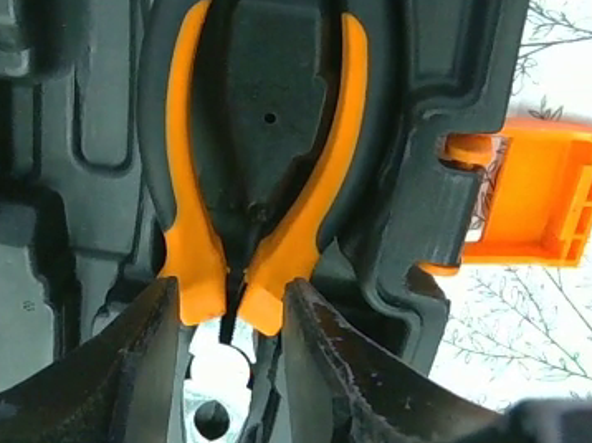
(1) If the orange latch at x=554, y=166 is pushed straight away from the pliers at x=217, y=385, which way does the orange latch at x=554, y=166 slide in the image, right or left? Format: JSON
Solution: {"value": "right"}
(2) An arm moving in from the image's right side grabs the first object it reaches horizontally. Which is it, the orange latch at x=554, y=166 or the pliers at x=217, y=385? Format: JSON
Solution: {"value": "the orange latch"}
